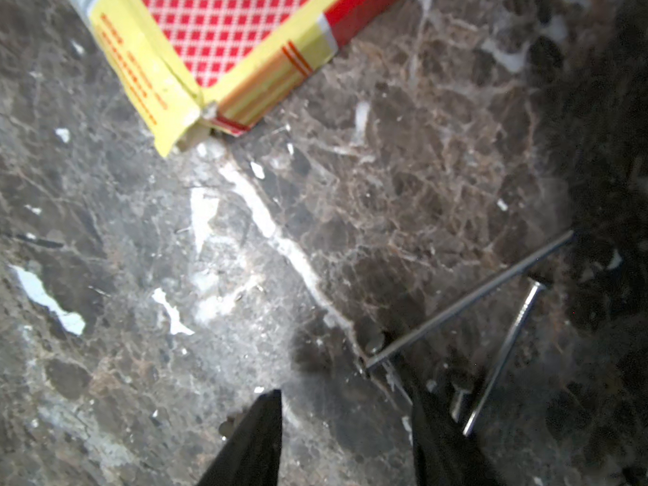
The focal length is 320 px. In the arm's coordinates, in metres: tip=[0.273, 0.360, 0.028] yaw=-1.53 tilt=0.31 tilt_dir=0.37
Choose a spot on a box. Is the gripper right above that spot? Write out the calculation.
Box: at (215, 13)
Spot straight below the gripper: (348, 378)
Offset right in the image: about -0.028 m
Offset up in the image: about 0.095 m
Image right, in the arm's axes = (cos(yaw), sin(yaw)) = (cos(-1.53), sin(-1.53)) = (0.041, -0.999)
Image up, in the arm's axes = (-sin(yaw), cos(yaw)) = (0.999, 0.041)
Move = offset right * image right + offset up * image up = -0.028 * (0.041, -0.999) + 0.095 * (0.999, 0.041) = (0.094, 0.032) m
Target = tip + move = (0.273, 0.360) + (0.094, 0.032) = (0.367, 0.392) m
Length of the move = sqrt(0.094^2 + 0.032^2) = 0.099 m
Lined up (within 0.02 m)? 0.099 >= 0.02, so no
